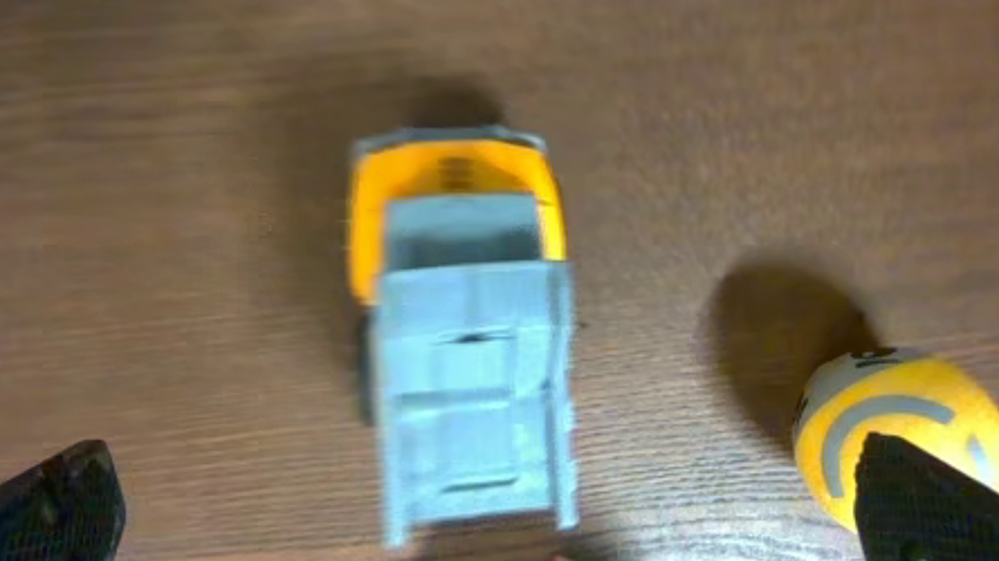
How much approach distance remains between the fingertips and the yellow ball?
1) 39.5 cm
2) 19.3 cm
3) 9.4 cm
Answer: 3
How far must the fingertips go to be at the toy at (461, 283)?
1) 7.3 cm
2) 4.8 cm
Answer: 1
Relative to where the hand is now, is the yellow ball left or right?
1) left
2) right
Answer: 2
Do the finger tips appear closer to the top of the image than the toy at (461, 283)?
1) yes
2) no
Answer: 2
